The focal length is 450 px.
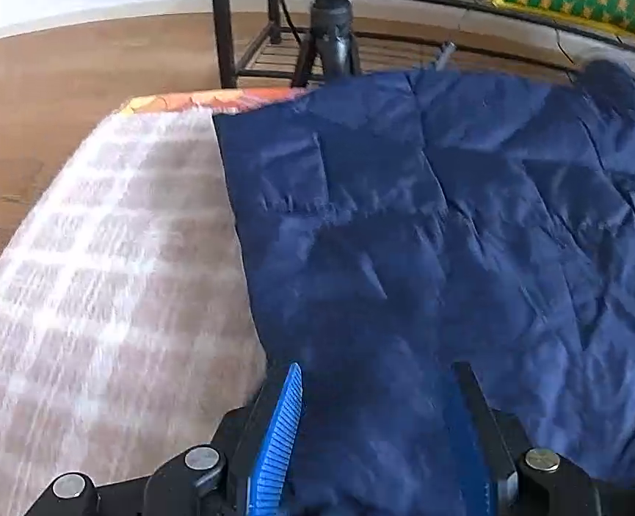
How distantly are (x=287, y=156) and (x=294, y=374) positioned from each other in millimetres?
129

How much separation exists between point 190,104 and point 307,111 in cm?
12.3

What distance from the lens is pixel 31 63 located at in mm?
1077

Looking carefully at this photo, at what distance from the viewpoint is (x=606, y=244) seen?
18.6cm

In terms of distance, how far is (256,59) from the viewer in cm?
92.6

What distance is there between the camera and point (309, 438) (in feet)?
0.434

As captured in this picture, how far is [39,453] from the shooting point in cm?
16.0

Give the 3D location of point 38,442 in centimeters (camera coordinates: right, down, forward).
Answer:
(-13.0, 8.3, 16.4)

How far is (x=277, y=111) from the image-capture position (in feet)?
0.788

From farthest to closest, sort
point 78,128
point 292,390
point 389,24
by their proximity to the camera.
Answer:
point 389,24, point 78,128, point 292,390

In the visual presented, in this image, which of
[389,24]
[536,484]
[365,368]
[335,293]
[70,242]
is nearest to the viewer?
[536,484]

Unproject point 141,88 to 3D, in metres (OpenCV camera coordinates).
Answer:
(-0.412, -0.384, 0.926)

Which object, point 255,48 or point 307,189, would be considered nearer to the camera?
point 307,189

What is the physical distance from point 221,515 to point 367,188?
0.163m

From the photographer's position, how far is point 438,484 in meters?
0.127

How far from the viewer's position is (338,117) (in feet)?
0.818

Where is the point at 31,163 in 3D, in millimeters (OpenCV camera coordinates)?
(-599, -192, 781)

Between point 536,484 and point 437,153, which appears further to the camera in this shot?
point 437,153

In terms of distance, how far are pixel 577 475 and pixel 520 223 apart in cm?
15.0

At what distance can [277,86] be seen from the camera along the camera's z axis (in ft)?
2.801

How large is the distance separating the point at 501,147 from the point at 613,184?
0.230ft

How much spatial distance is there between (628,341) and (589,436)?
4.8 cm

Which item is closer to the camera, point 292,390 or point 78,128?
point 292,390
